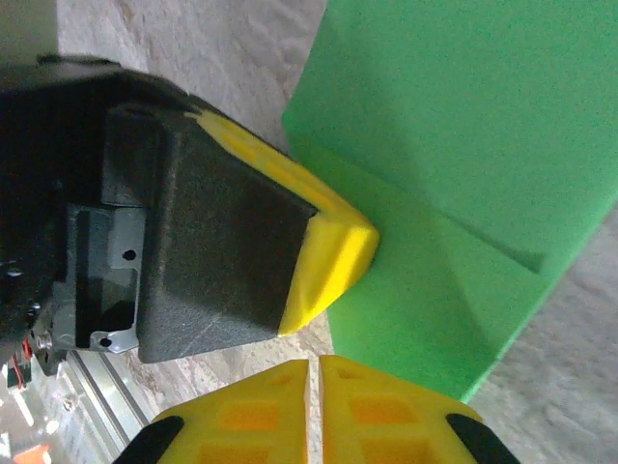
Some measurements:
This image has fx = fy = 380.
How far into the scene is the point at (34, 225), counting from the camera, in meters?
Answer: 0.06 meters
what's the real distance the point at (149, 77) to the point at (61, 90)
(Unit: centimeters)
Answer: 4 centimeters
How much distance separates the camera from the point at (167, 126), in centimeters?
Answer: 7 centimeters
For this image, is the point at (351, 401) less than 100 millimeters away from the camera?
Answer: yes
